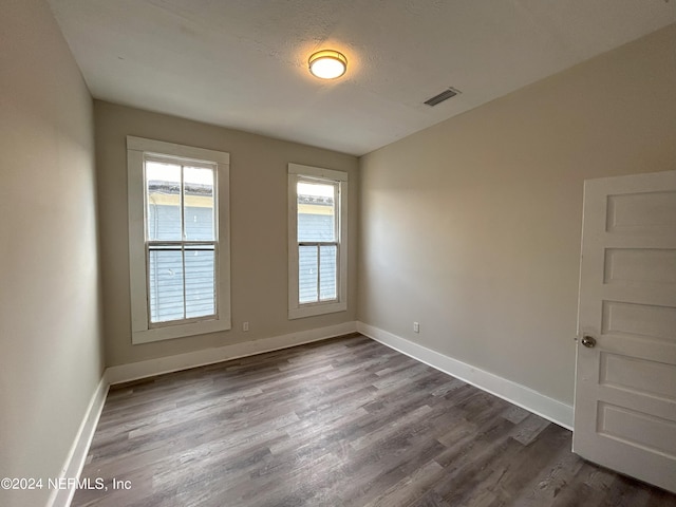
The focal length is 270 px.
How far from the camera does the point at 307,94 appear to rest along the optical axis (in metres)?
2.47

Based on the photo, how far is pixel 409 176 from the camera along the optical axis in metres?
3.45

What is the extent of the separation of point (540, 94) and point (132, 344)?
445 cm

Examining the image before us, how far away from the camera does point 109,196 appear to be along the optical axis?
2.63 metres

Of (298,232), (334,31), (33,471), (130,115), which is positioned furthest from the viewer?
(298,232)

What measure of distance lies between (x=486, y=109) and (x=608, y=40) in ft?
2.91

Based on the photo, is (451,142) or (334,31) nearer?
(334,31)

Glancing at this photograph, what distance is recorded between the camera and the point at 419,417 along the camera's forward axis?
2248 millimetres

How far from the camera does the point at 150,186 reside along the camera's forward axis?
2.85 metres

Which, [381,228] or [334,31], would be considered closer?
[334,31]

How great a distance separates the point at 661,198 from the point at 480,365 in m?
1.91

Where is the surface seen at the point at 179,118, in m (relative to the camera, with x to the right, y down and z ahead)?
(-1.73, -1.47, 2.94)

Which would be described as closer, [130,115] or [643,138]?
[643,138]

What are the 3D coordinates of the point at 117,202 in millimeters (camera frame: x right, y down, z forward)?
(-2173, -505, 2666)

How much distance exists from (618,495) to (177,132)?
4.54 m

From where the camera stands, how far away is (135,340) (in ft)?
9.16

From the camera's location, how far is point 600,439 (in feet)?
5.81

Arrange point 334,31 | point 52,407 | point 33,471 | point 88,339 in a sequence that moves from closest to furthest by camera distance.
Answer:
point 33,471 → point 52,407 → point 334,31 → point 88,339

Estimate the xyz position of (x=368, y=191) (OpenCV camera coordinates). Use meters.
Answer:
(0.46, -0.94, 4.12)

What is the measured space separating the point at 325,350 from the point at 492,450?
2128 mm

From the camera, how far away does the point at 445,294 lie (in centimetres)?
305

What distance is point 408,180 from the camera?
347 cm

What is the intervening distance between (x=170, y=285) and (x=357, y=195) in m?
2.83
